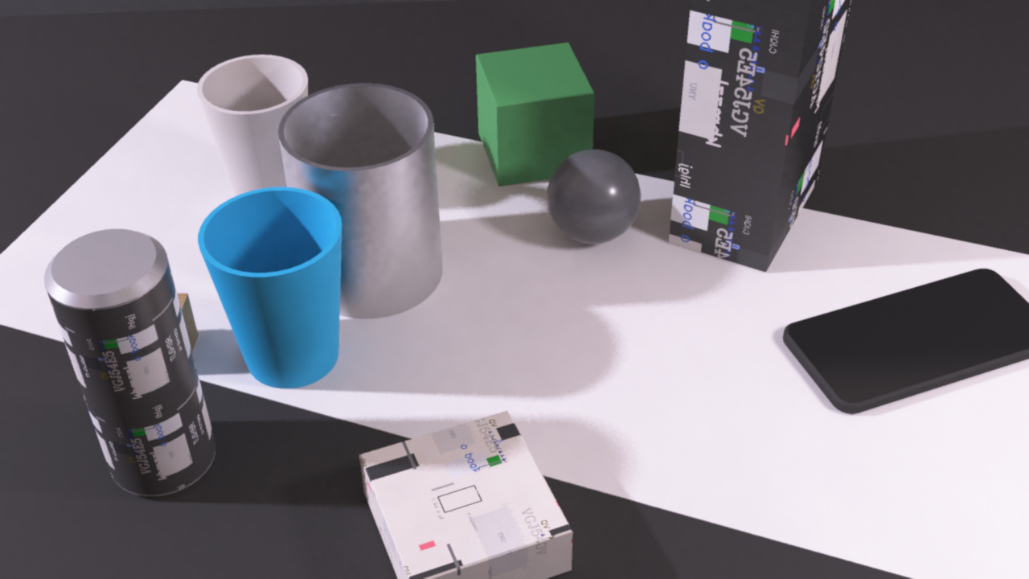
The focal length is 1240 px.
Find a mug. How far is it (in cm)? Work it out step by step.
Position in the image: (375, 195)
Endpoints: (352, 83), (369, 318)
Apparent size = √((369 - 352)² + (318 - 83)²) = 236 px
Real size ≈ 13.3 cm
Distance = focal length × real size / apparent size = 1240 × 13.3 / 236 = 69.9 cm
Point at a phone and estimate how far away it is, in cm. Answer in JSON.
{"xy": [912, 340], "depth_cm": 68.3}
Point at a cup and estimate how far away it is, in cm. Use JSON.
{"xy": [251, 130], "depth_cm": 72.8}
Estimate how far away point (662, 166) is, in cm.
81.9
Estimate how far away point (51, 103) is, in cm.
88.4
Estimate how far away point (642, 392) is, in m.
0.667
